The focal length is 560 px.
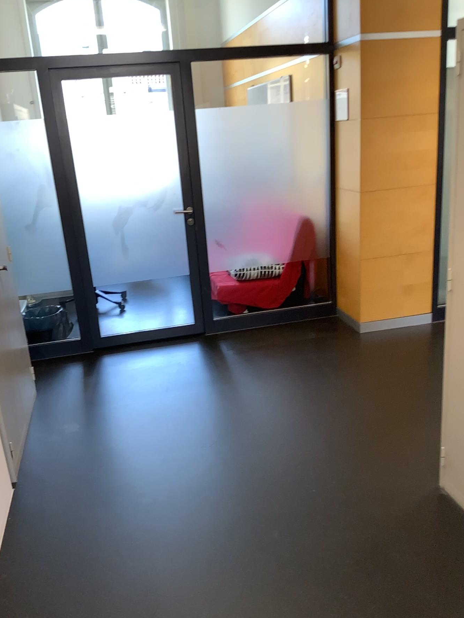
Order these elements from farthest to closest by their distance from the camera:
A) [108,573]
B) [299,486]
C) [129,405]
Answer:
[129,405] → [299,486] → [108,573]

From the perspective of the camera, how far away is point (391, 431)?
297 centimetres

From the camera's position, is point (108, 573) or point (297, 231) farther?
point (297, 231)

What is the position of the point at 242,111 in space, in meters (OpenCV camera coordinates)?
(0.08, -1.48, 4.14)

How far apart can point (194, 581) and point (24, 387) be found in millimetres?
1660

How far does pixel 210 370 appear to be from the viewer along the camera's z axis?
3855 mm

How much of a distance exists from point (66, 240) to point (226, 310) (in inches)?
55.0

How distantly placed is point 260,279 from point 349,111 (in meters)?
1.48

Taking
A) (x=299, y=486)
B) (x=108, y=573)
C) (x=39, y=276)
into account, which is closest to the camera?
(x=108, y=573)

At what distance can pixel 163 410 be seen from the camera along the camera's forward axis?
3.36 meters

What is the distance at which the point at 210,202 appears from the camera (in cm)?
430

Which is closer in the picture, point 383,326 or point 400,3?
point 400,3

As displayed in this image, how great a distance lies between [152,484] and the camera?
267 centimetres

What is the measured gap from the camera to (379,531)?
7.42 ft

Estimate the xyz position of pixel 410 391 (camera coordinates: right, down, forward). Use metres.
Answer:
(1.08, 0.50, 3.39)

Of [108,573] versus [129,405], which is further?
[129,405]

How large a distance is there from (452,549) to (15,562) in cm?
169

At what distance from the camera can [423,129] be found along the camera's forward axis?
399 cm

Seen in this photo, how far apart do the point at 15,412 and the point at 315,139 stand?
2925mm

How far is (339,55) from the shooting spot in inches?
157

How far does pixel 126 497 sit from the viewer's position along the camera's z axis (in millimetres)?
2578

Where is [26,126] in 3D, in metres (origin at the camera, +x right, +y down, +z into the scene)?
(-1.43, -1.27, 3.85)

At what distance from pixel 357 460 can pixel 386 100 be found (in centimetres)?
251
